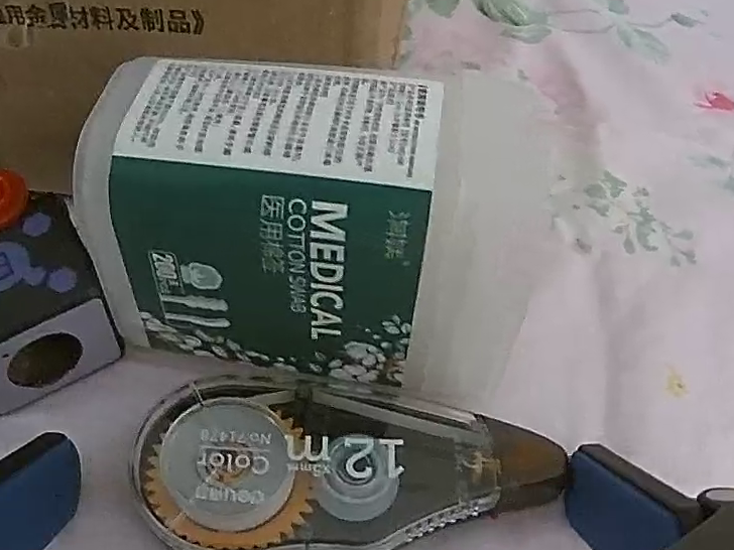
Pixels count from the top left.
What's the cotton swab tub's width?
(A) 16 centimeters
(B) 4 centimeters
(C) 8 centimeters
(C)

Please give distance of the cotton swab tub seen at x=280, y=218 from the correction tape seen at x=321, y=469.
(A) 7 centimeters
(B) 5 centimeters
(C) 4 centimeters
(B)

